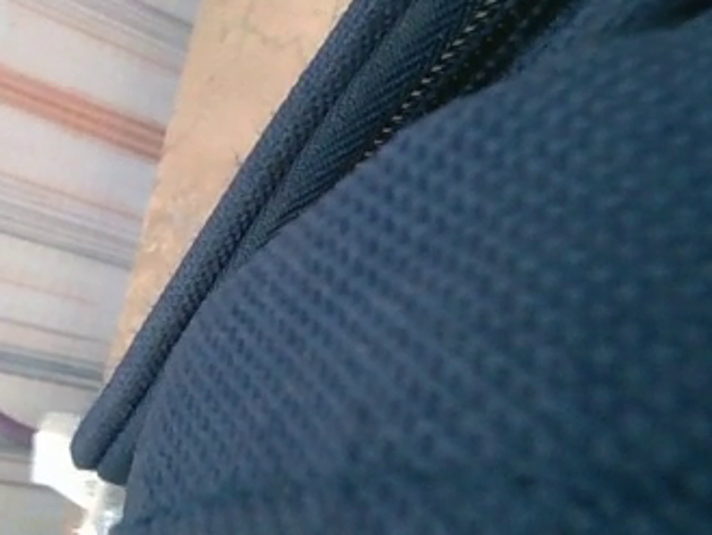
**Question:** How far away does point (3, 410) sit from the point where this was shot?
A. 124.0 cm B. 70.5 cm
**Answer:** B

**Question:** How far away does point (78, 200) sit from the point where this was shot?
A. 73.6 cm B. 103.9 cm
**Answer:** A

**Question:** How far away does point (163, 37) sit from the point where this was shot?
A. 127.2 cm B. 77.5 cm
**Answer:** B

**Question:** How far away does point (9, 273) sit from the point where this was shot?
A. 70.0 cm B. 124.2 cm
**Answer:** A

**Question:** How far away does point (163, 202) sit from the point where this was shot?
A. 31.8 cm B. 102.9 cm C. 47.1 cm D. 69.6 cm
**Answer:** D

